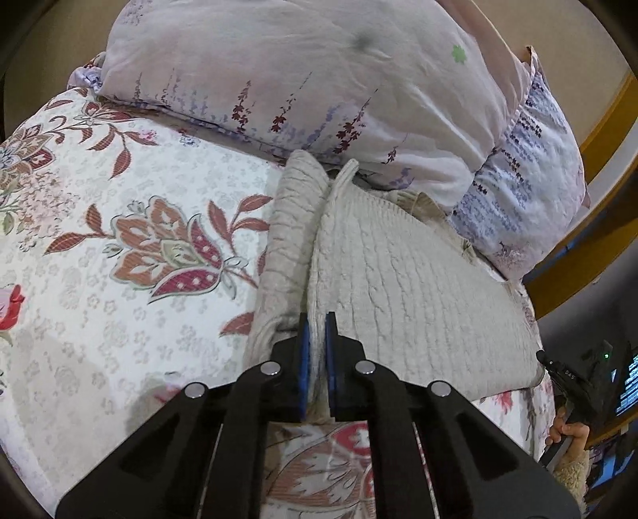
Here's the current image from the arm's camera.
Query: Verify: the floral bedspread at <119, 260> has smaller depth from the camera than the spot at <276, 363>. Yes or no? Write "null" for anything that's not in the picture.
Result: No.
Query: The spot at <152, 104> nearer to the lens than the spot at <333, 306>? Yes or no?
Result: No.
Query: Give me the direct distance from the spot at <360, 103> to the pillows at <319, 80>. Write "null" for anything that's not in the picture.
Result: Between the spot at <360, 103> and the pillows at <319, 80>, the distance is 44 mm.
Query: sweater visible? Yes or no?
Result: Yes.
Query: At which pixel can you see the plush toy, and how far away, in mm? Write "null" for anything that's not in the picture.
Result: null
